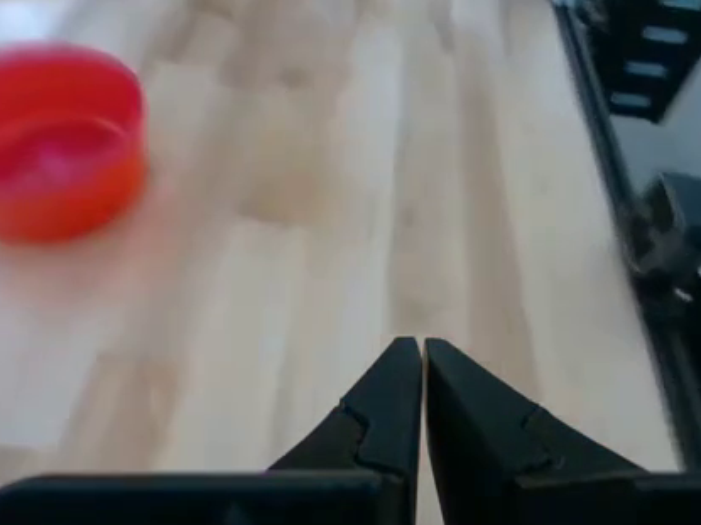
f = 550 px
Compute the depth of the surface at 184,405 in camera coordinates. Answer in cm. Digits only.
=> 28.0
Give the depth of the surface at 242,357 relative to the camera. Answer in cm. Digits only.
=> 29.7
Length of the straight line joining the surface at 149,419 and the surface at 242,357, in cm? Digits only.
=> 5.5
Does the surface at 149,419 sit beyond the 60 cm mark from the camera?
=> no
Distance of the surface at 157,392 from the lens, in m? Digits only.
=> 0.283
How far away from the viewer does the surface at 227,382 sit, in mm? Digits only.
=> 288
